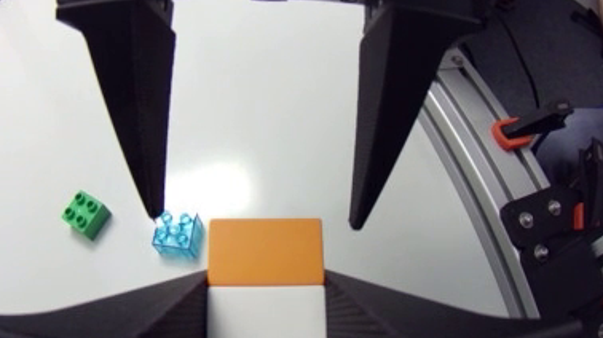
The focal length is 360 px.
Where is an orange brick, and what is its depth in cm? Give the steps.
Pixel: (265, 249)
Endpoints: (209, 251), (321, 251)
Size in the image = 321 - 209 = 112 px
True size ~ 3.0 cm
Depth = focal length * true size / size in the image = 360 * 3.0 / 112 = 9.6 cm
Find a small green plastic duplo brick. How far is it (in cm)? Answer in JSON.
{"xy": [86, 216], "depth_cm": 28.1}
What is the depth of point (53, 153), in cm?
34.1
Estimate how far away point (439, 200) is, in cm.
29.4
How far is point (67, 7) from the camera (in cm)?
9.9
